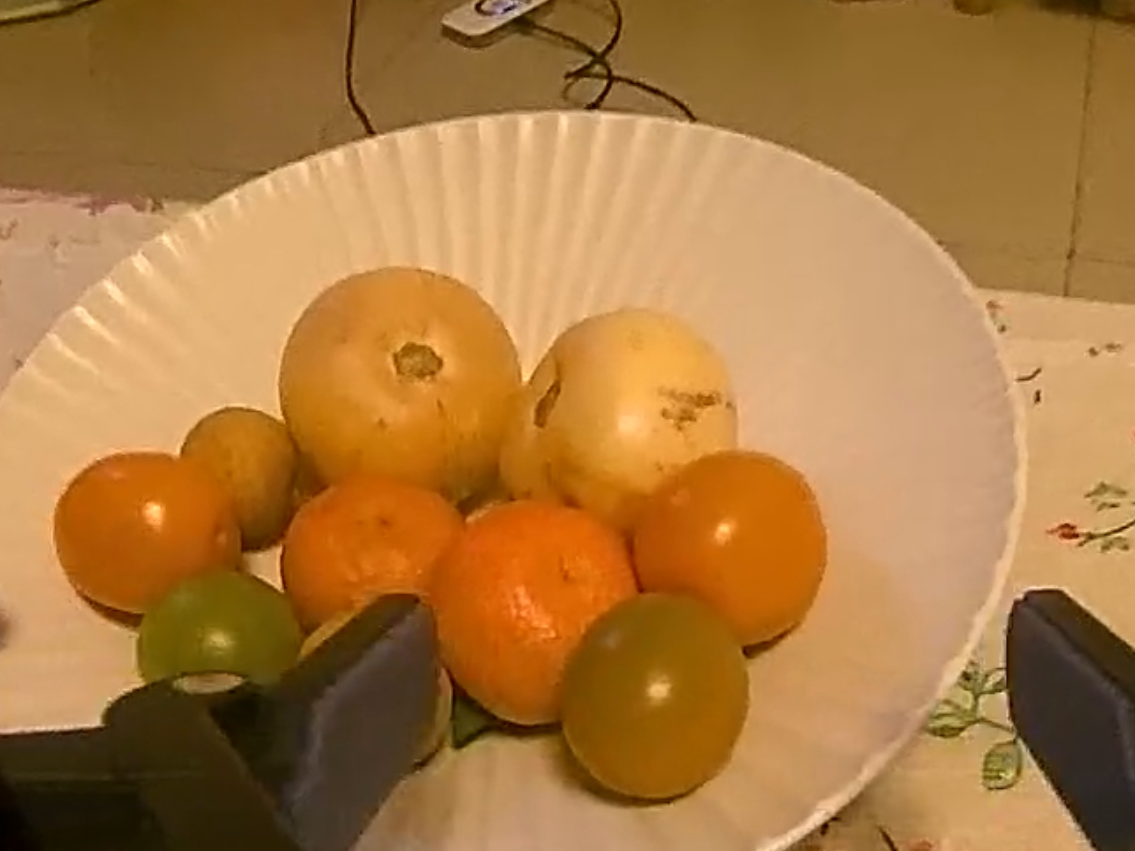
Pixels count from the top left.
Cutting a strip off one side of this photo to lose the green tomato at <658, 679> but keep the yellow-green fruit at <247, 450>, which side should I cut, right or left?
=> Right
Reading the scene right to left like a line of text, which comes first, the yellow-green fruit at <247, 450> or the green tomato at <658, 679>?
=> The green tomato
To push the white ribbed plate at <853, 337> off the farther of the photo's left and right edges, which side of it do I poke, right or left?
=> Right
